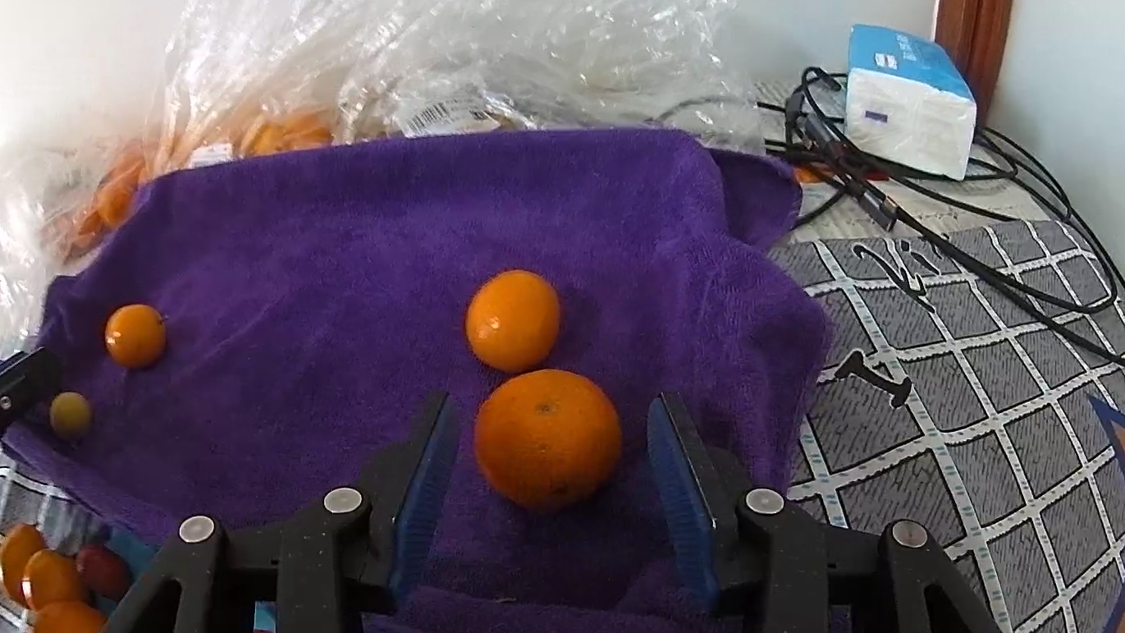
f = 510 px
The purple towel at (313, 285) appears at a camera distance of 218 mm.
The width of the big orange at (550, 429) is 41 mm.
Judging by eye, the tissue pack at (910, 111) is 237 mm from the camera.
The big orange at (550, 429) is at a depth of 128 mm.
